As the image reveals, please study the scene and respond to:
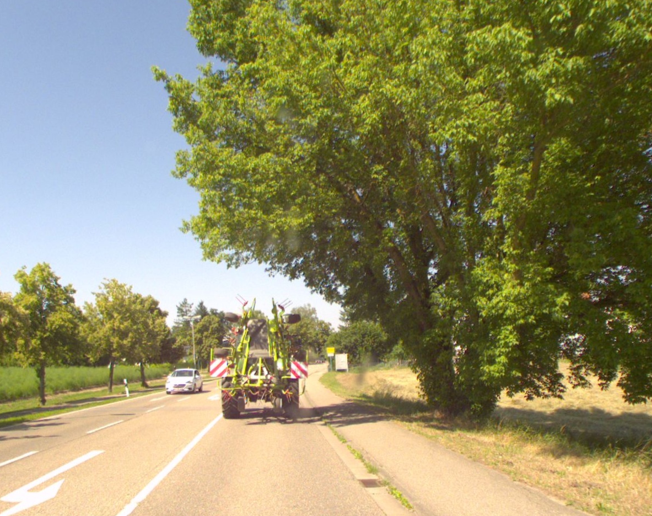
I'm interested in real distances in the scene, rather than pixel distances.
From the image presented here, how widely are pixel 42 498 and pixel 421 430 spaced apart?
304 inches

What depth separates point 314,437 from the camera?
1107 cm

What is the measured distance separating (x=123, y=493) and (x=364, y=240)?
8345mm

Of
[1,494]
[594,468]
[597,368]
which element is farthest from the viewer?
[597,368]

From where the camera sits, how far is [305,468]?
7.67m

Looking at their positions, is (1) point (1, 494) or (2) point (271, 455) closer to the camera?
(1) point (1, 494)

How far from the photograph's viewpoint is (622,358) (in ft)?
29.7

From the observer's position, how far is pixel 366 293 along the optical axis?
18.7 m

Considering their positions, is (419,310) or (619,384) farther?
(419,310)

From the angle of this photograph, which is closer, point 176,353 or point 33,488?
point 33,488

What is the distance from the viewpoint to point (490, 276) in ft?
34.3

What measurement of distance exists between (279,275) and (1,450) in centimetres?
887

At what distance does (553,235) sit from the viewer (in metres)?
12.0

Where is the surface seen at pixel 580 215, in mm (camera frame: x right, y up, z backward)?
(3481, 503, -8282)

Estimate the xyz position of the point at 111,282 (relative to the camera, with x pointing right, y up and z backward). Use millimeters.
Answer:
(-16986, -1804, -40624)

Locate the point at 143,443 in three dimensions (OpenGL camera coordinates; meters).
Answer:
(-3.75, -3.69, -10.09)

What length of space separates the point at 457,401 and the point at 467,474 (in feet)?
27.8

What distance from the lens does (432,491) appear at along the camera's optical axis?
5.98 m

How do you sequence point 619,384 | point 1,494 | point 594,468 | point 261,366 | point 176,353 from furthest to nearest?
point 176,353 > point 261,366 > point 619,384 > point 594,468 > point 1,494

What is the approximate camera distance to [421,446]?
9.18 metres

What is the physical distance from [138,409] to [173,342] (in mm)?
30891

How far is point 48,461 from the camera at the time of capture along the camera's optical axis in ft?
26.4

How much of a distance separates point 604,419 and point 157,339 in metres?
30.8
